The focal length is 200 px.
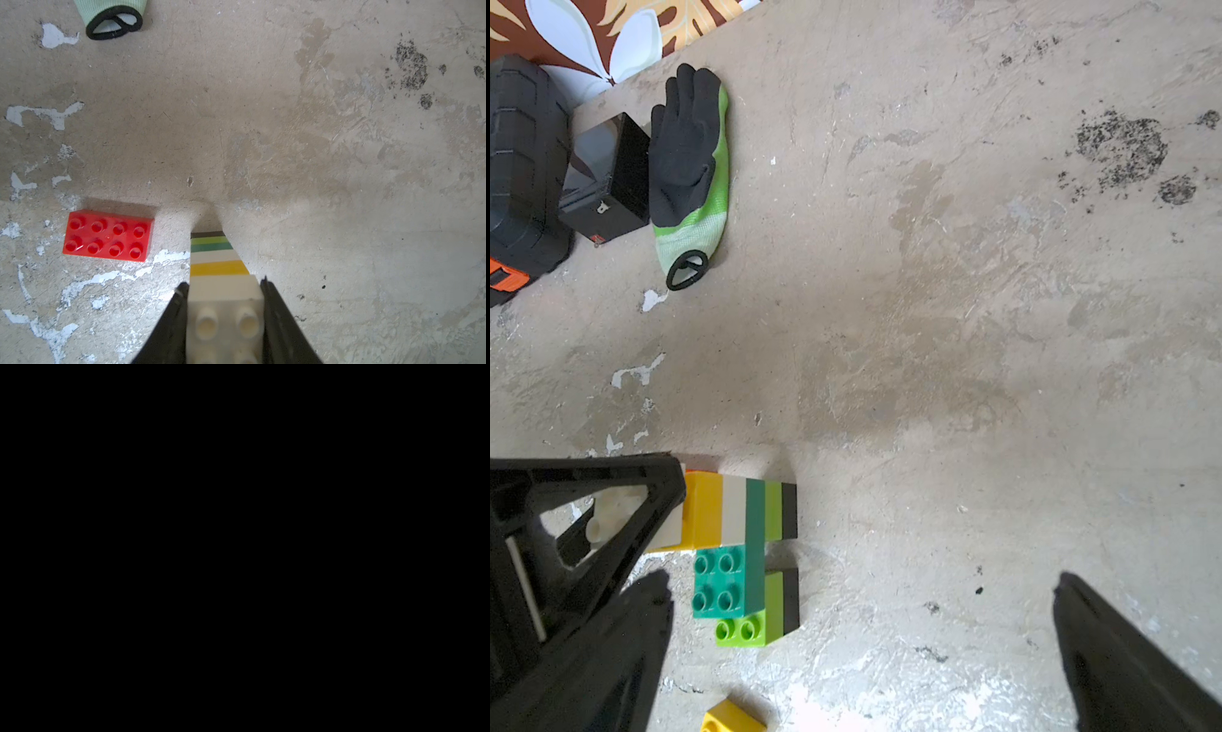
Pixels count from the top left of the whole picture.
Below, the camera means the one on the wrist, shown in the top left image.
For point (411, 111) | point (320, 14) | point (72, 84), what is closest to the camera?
point (72, 84)

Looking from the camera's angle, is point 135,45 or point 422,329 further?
point 422,329

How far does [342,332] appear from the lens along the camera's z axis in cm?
23.6

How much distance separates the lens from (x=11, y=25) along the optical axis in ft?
0.520

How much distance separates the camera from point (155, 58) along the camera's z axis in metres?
0.189

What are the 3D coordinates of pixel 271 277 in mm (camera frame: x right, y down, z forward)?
(28, 92, 216)

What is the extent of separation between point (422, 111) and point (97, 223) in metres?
0.370

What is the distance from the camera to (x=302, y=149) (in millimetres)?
226

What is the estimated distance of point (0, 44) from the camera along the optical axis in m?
0.157

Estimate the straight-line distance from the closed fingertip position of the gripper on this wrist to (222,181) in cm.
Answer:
12.0

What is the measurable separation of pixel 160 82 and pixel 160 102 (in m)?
0.019

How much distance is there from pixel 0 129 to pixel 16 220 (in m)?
0.074

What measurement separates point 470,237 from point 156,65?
417 millimetres

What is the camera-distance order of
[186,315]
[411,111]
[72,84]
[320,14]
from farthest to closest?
[411,111] → [320,14] → [72,84] → [186,315]

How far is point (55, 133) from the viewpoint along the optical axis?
167 millimetres

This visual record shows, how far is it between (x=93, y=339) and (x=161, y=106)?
0.208 meters

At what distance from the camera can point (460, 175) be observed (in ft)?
0.921

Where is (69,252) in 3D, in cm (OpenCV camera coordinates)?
(-13.8, 5.2, 15.2)

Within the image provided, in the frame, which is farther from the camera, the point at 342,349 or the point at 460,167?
the point at 460,167

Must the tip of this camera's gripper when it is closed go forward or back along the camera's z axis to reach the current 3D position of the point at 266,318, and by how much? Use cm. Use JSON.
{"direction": "back", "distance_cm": 1.9}

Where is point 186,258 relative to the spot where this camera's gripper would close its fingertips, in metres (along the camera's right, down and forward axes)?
(-0.048, 0.020, 0.099)

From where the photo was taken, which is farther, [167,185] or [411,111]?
[411,111]

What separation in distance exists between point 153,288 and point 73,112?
16.7 cm

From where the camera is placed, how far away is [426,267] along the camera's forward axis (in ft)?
0.872

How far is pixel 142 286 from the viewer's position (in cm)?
18.4

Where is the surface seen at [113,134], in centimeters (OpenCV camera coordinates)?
(-12.0, -4.1, 17.9)

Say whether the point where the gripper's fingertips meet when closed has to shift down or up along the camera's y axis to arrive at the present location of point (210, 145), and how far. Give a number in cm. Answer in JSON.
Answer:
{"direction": "up", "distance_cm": 8.3}
